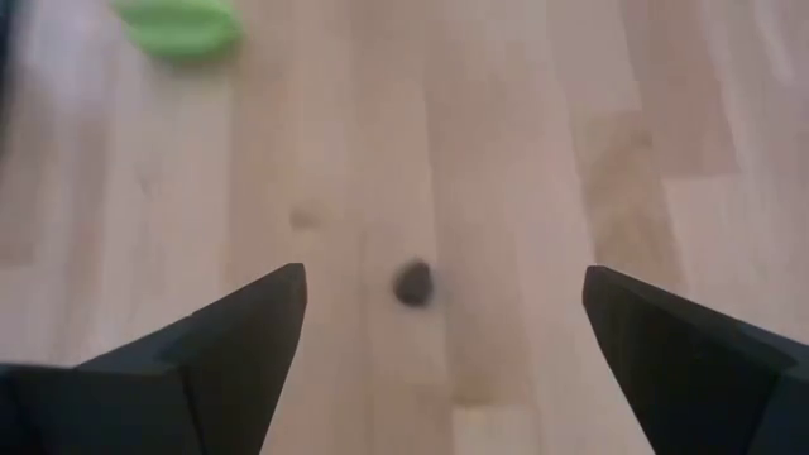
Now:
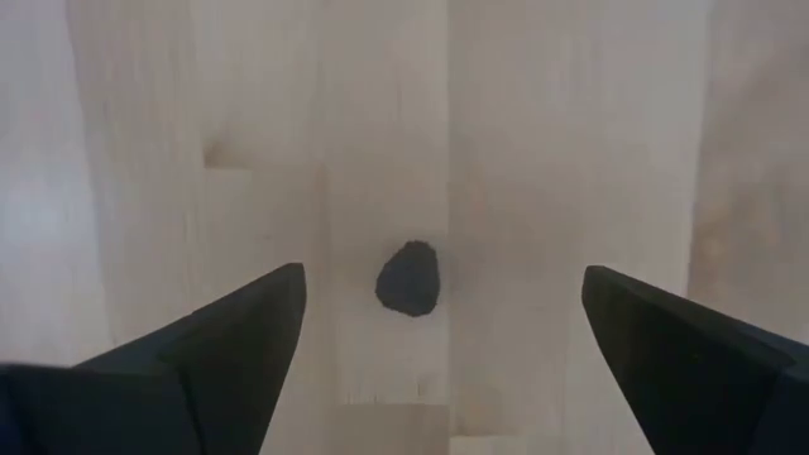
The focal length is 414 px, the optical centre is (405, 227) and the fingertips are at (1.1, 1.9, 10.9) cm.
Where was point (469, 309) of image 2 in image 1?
[458, 306]
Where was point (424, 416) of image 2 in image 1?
[431, 391]
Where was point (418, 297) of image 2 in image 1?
[420, 296]
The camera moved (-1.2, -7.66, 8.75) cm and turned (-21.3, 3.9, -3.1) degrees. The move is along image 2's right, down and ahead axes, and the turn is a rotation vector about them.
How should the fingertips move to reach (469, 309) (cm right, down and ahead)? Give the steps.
In image 1: (458, 306)
Lens distortion: small
With the camera's turn undone = (458, 306) rotated by (21.3, -3.9, 3.1) degrees = (429, 152)
Parallax in y = 152 - 309 = -157 px
Pixels from centre = 152 - 227 = -75 px
Depth = (focal length * move down - pixels from centre * move ahead) / parallax = (414 * (-7.66) - (-75) * 8.75) / (-157) = (-3171.24 - (-656.25)) / (-157) = -2514.99 / (-157) = 16.0 cm
Right of the camera = (x - centre x) * depth / focal length = (469 - 405) * 16.0 / 414 = 2.5 cm
Down from the camera = (y - centre y) * depth / focal length = (309 - 227) * 16.0 / 414 = 3.2 cm
Offset = (right, down, depth) - fingertips = (2.5, 3.2, 16.0) - (1.1, 1.9, 10.9) = (1.4, 1.3, 5.1) cm
Between the fingers? no
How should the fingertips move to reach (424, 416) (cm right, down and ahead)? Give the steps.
In image 1: (431, 391)
Lens distortion: small
With the camera's turn undone = (431, 391) rotated by (21.3, -3.9, 3.1) degrees = (397, 229)
Parallax in y = 229 - 416 = -187 px
Pixels from centre = 229 - 227 = 2 px
Depth = (focal length * move down - pixels from centre * move ahead) / parallax = (414 * (-7.66) - 2 * 8.75) / (-187) = (-3171.24 - 17.5) / (-187) = -3188.74 / (-187) = 17.1 cm
Right of the camera = (x - centre x) * depth / focal length = (424 - 405) * 17.1 / 414 = 0.8 cm
Down from the camera = (y - centre y) * depth / focal length = (416 - 227) * 17.1 / 414 = 7.8 cm
Offset = (right, down, depth) - fingertips = (0.8, 7.8, 17.1) - (1.1, 1.9, 10.9) = (-0.3, 5.9, 6.2) cm
Between the fingers? no
